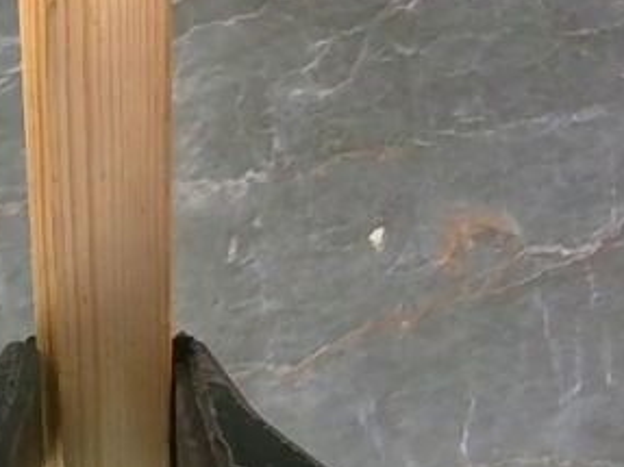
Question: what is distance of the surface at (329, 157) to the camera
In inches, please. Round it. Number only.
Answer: 8

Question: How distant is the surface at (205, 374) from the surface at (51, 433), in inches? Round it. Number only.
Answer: 1

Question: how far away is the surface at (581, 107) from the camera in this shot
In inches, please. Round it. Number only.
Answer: 9

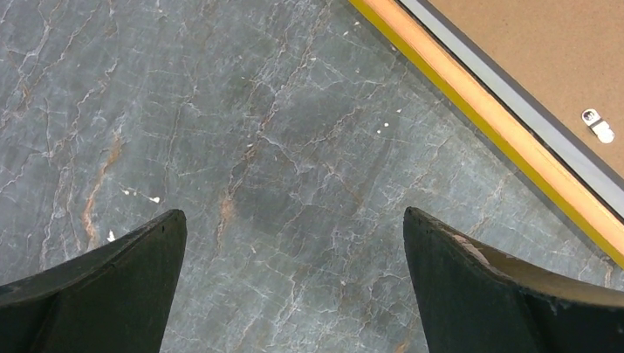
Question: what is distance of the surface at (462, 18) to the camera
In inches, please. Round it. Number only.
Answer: 11

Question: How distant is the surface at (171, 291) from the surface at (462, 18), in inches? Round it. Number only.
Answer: 10

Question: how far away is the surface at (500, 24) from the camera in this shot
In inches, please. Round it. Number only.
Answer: 11

